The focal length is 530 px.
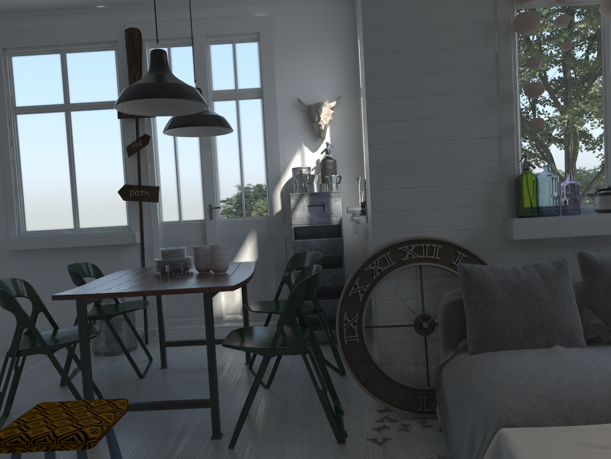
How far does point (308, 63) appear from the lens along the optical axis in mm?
5775

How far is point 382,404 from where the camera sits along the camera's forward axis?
3.34 m

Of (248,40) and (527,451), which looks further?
(248,40)

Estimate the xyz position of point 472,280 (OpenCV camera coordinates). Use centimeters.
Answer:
(93, 23, 296)

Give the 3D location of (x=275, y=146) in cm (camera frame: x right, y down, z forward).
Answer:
(-32, -102, 582)

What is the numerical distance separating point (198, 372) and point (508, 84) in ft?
10.9

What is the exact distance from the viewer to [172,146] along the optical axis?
19.4 feet

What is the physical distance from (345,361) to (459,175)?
56.0 inches

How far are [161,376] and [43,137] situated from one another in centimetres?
321

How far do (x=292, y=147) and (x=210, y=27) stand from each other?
1.56 meters

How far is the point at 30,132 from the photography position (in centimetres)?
594

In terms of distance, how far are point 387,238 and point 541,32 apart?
5.56 feet

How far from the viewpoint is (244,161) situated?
5911mm

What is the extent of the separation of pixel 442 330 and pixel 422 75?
5.38 ft

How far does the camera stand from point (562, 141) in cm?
353

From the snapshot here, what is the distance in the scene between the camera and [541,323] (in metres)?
2.84

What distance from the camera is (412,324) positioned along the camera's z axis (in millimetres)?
3546

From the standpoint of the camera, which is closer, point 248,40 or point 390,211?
point 390,211

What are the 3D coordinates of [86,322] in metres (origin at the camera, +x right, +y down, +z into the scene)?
(-1.33, 0.50, 3.20)

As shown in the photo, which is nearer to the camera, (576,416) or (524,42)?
(576,416)

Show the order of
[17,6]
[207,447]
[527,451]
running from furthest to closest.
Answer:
[17,6]
[207,447]
[527,451]

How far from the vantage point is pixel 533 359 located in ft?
8.61

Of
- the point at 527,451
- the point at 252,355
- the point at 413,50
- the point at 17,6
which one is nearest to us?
the point at 527,451
